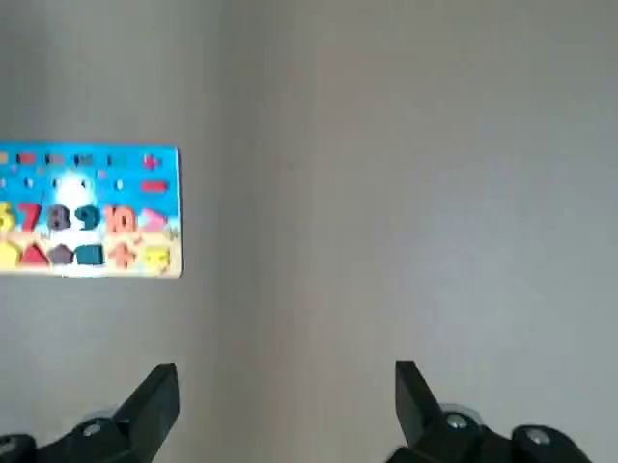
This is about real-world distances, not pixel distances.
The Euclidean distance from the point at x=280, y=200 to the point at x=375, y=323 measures 0.22 m.
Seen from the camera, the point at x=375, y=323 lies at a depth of 0.53 m.
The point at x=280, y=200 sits 0.51 m from the camera.
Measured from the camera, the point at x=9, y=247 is 0.51 m away.
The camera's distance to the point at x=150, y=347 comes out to 0.54 m.
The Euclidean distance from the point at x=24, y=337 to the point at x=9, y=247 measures 0.13 m.
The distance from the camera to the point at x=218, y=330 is 0.54 m.
